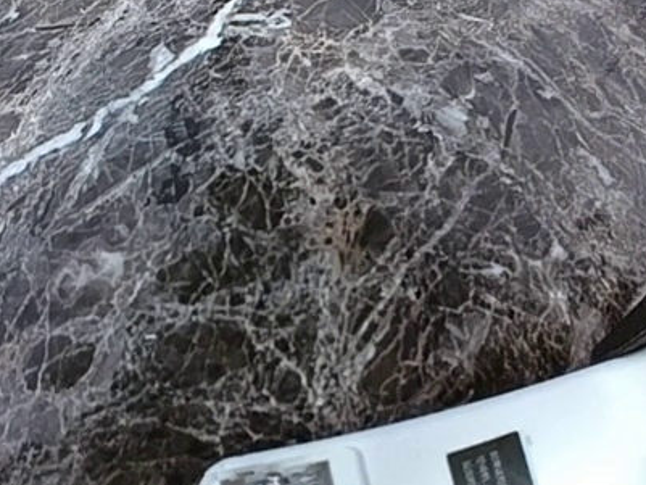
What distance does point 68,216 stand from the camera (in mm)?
142

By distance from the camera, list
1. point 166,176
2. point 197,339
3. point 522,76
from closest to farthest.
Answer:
point 197,339
point 166,176
point 522,76

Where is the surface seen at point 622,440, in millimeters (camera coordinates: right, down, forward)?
(68, 43, 106)

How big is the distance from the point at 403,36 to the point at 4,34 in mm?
149

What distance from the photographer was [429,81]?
0.17 metres

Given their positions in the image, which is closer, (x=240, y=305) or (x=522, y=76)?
(x=240, y=305)

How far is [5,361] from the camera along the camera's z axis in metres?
0.12

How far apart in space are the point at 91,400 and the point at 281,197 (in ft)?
0.24

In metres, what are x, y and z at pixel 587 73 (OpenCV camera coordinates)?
(0.098, -0.062, 0.183)

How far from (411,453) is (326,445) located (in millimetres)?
17

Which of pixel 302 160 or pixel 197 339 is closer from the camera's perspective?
pixel 197 339

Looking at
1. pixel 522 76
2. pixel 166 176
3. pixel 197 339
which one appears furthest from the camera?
pixel 522 76

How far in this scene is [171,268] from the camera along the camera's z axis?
5.41 inches

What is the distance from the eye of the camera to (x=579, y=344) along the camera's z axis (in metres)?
0.14

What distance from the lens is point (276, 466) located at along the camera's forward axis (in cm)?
10.6

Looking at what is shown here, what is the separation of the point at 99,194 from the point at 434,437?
0.356 feet

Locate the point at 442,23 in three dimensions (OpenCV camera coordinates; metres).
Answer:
(0.044, -0.079, 0.187)

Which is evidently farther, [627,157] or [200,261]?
[627,157]

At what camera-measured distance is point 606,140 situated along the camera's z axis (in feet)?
0.55

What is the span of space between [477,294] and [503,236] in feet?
0.07

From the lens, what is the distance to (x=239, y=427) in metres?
0.12

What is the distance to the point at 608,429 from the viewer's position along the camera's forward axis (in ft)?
0.35

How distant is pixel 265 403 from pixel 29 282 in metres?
0.07
